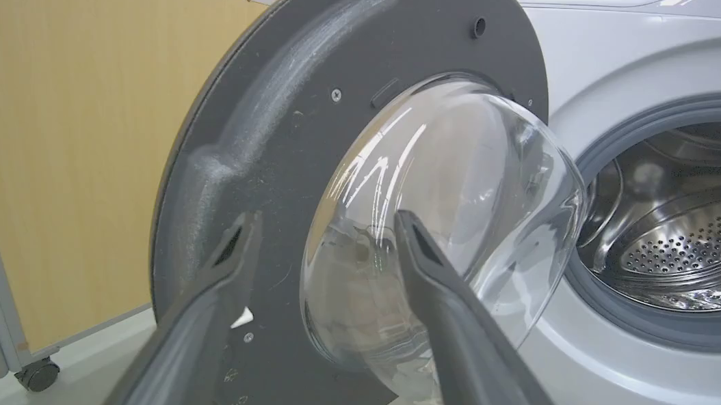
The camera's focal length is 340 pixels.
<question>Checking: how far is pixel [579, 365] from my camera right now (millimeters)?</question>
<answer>Approximately 536 millimeters.</answer>
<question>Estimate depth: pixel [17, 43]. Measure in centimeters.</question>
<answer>Approximately 37.5 centimeters.</answer>
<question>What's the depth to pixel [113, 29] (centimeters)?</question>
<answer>Approximately 45.9 centimeters.</answer>
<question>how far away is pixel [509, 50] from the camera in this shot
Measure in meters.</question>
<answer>Approximately 0.310 meters.</answer>
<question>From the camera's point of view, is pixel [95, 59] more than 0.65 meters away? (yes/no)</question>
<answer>No.</answer>
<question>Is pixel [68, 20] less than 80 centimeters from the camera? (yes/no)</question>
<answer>Yes.</answer>
